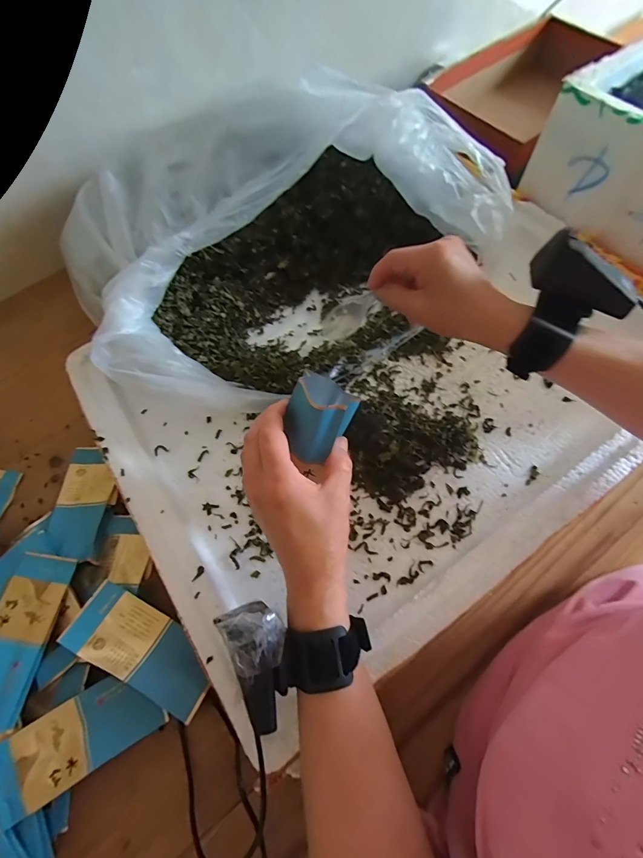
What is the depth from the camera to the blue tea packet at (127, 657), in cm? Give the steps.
Edges: (80, 611), (206, 690)
Real size parallel to the image plane: about 12.8 cm
Size in pixels = sqrt((206 - 80)^2 + (690 - 611)^2) = 149 px
Focal length: about 360 px
Depth = focal length * real size / size in pixels = 360 * 12.8 / 149 = 30.9 cm
